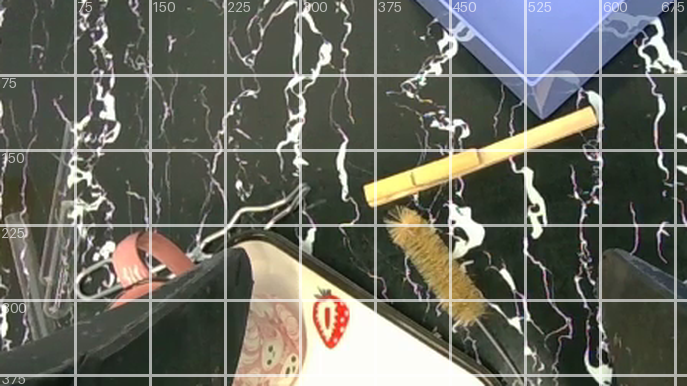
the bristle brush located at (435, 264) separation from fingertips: 27.6 centimeters
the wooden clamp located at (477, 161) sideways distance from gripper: 3.7 centimeters to the right
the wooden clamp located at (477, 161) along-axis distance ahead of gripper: 21.2 centimeters
